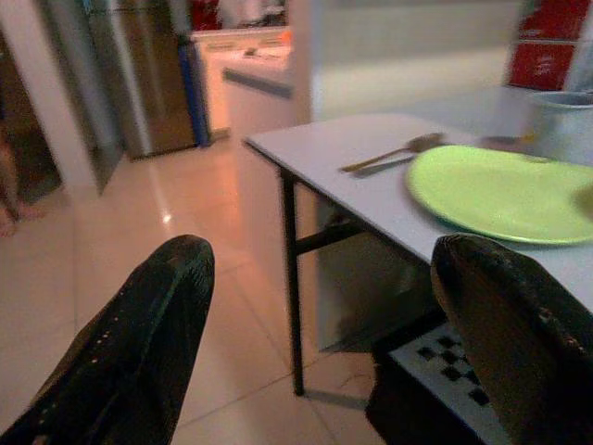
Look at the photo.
distance from pixel 289,385 to pixel 293,37? Give it in inches. Format: JSON
=> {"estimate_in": 33.1}
Is the camera closer to pixel 293,37 than to pixel 303,421? Format: JSON
=> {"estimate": true}
What's the z-distance of pixel 420,163 from the camera? Give it in inches. Format: JSON
=> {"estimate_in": 18.8}
Is pixel 564,70 or pixel 515,303 the nearer one? Format: JSON
=> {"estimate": "pixel 515,303"}
Estimate how far from the lens pixel 289,385 is. Give it in inches. Format: JSON
=> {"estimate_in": 39.1}
Tell me if pixel 460,258 is nearer to the camera than 9 inches. Format: JSON
=> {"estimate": true}
Compute the norm of the vector from pixel 460,258 to pixel 564,70. Give it in inches. Format: JSON
=> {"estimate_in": 39.9}
